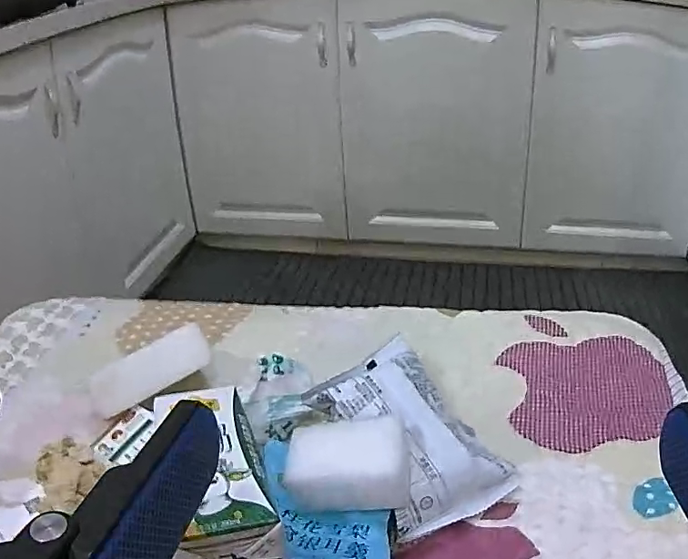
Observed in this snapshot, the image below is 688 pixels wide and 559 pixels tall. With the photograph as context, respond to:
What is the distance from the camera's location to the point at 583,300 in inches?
50.52

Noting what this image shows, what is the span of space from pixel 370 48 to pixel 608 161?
636 millimetres

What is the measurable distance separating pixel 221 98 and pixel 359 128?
0.371 meters

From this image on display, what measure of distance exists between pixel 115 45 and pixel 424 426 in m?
1.156

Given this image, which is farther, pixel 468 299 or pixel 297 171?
pixel 297 171

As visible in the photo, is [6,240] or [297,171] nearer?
[6,240]

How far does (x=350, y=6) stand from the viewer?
1186 millimetres

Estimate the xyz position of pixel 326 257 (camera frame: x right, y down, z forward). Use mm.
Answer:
(-49, -61, 1554)

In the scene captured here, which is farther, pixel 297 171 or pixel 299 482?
pixel 297 171

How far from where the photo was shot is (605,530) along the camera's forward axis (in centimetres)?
26.4

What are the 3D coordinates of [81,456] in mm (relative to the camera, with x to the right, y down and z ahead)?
(-150, 99, 281)

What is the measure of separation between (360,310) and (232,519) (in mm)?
278

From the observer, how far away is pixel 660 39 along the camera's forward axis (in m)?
1.044

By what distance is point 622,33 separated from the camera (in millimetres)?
1062

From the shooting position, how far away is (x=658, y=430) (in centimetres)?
31.6

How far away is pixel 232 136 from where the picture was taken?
1434 mm

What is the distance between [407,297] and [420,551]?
43.53 inches

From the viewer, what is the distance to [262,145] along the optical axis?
1431 millimetres

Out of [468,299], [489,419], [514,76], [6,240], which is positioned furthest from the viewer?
[468,299]

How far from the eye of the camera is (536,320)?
1.386 ft

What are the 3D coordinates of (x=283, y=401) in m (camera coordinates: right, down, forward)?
(-0.039, 0.075, 0.344)

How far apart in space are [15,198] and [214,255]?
74.0 cm

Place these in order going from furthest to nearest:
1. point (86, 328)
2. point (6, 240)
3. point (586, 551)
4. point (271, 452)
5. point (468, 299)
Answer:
1. point (468, 299)
2. point (6, 240)
3. point (86, 328)
4. point (271, 452)
5. point (586, 551)
